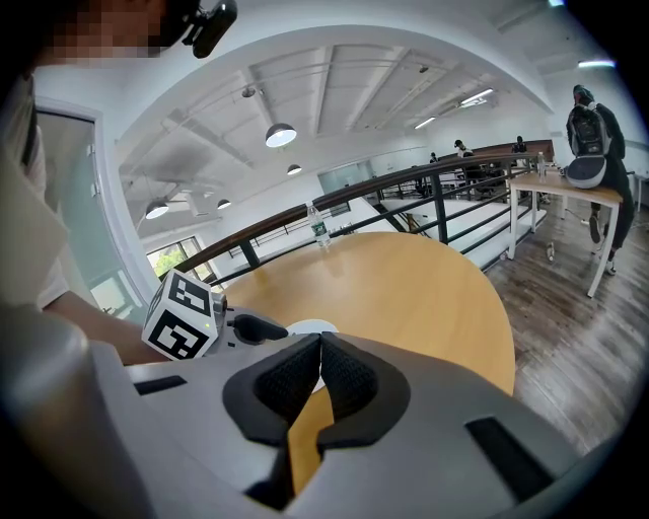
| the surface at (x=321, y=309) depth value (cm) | 34 |
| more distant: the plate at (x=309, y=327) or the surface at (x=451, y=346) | plate at (x=309, y=327) |
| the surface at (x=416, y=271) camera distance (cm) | 34 |
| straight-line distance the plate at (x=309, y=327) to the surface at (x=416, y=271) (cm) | 28 |
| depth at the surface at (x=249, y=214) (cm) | 567 |
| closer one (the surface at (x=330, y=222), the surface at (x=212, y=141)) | surface at (x=212, y=141) |
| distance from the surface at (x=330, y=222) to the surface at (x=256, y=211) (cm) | 304 |
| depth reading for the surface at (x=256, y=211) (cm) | 567 |
